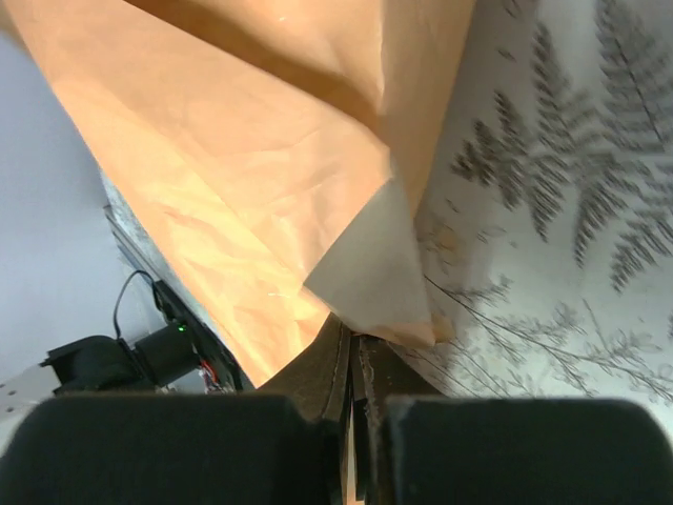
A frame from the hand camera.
3D distance between the spot at pixel 635,44 and the spot at pixel 101,314 ... 86.6cm
line length the spot at pixel 586,256 to the spot at pixel 648,374 ... 4.0cm
the spot at pixel 586,256 range from camera ... 13.1cm
the spot at pixel 539,321 minus the spot at pixel 265,197 depth ... 2.7cm
the spot at pixel 101,314 depth (from camera) ... 80.6cm
the spot at pixel 635,44 observed depth ... 10.2cm
depth at the spot at pixel 489,91 ... 13.5cm
distance camera to the spot at pixel 648,374 ... 13.0cm
